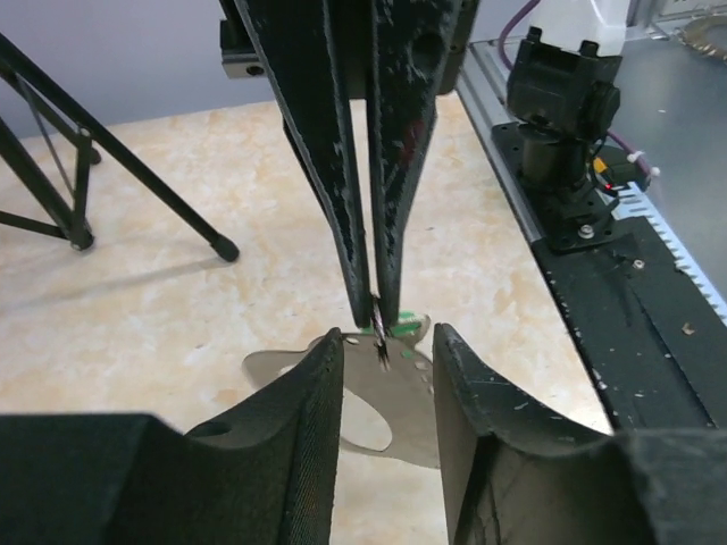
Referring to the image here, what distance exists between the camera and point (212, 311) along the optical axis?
44.5 cm

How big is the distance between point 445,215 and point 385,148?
38.1 cm

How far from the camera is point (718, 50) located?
61.4 cm

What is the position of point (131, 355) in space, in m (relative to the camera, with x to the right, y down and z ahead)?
(-0.196, 0.071, 0.425)

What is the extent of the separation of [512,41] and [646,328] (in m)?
0.500

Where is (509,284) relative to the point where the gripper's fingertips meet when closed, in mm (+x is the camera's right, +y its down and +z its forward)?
(121, -9, 278)

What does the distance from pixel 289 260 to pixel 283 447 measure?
408 millimetres

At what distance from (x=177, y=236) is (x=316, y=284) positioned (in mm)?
167

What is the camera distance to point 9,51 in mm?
340

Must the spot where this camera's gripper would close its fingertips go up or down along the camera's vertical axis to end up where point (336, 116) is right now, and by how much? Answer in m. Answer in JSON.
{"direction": "up", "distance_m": 0.056}

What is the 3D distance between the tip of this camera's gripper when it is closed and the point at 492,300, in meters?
0.289

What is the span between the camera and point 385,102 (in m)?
0.113

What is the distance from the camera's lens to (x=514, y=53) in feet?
2.229

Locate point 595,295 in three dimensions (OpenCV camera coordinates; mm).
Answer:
(197, 20, 405)

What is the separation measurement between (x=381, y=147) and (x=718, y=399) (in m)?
0.350

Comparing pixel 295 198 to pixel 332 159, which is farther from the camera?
pixel 295 198

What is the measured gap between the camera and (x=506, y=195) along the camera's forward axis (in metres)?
0.503

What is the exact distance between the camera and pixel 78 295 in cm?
47.5

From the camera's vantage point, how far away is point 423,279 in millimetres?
441

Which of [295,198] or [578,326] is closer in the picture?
[578,326]

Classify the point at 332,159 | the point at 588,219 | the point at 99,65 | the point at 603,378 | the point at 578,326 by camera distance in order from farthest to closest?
the point at 99,65
the point at 588,219
the point at 578,326
the point at 603,378
the point at 332,159

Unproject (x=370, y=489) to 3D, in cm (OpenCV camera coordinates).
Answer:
(0.5, 14.7, 33.1)

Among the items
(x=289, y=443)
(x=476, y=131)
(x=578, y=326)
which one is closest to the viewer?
(x=289, y=443)

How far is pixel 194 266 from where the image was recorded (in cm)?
48.3

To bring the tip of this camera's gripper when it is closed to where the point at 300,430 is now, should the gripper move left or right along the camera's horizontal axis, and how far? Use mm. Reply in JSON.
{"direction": "left", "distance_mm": 19}

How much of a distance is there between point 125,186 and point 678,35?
29.71 inches

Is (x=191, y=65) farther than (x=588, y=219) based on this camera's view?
Yes
